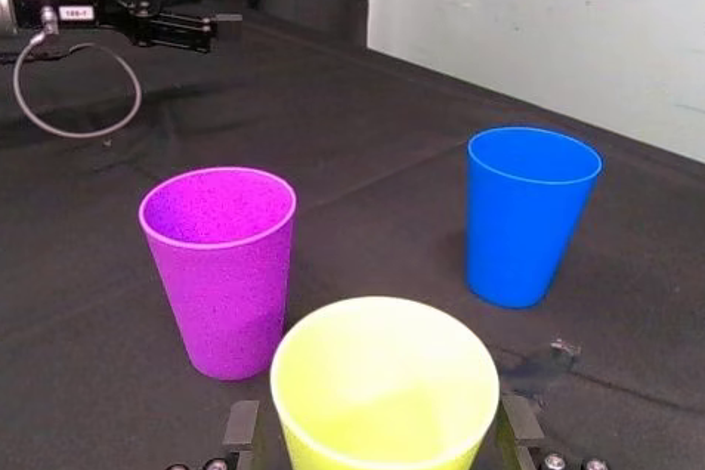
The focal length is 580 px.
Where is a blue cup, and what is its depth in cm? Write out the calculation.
Location: (512, 256)
Endpoints: (535, 129), (535, 303)
Size in pixels = 303 − 129 = 174 px
Physical size ≈ 9.3 cm
Distance = focal length × physical size ÷ size in pixels = 580 × 9.3 ÷ 174 = 31.0 cm
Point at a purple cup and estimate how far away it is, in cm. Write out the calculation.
Location: (216, 226)
Endpoints: (200, 371), (222, 168)
Size in pixels = √((222 − 200)² + (371 − 168)²) = 204 px
Physical size ≈ 9.3 cm
Distance = focal length × physical size ÷ size in pixels = 580 × 9.3 ÷ 204 = 26.4 cm
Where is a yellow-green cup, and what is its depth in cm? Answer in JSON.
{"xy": [385, 385], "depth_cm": 18.4}
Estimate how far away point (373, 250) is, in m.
0.355
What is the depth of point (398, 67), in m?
0.652
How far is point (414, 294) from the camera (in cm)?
32.0
